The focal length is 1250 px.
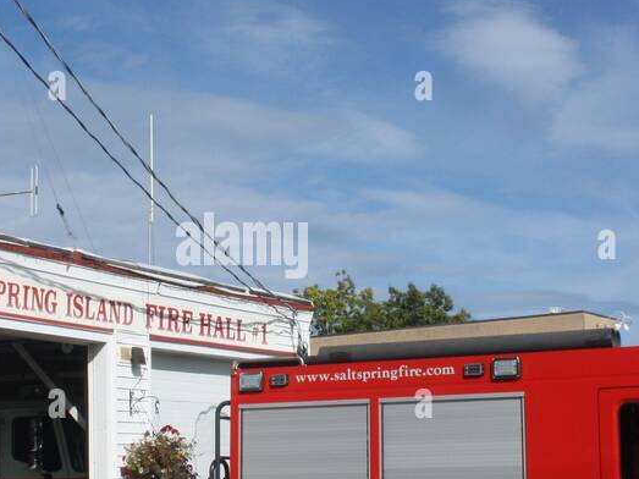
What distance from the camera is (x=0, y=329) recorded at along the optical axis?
1389 cm

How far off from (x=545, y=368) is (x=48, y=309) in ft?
22.3

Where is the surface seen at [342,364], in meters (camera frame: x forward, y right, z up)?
(10.89, 0.20, -1.09)

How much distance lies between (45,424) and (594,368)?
9.15 meters

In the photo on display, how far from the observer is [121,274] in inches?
627

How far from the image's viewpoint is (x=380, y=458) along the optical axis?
1050 cm

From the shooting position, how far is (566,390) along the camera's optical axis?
9.87 m

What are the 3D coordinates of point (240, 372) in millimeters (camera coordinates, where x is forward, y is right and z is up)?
(11297, -723, -1205)

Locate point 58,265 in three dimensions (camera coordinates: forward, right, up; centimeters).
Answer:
(1486, -314, -32)

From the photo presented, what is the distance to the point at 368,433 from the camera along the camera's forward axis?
10624 mm

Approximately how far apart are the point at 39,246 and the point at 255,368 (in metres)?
4.37

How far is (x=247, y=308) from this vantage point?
60.8ft

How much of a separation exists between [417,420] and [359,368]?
699mm

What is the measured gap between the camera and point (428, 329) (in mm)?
27102

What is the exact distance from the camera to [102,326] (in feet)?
50.7

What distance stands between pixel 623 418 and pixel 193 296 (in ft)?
28.5

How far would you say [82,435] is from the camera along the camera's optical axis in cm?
1649
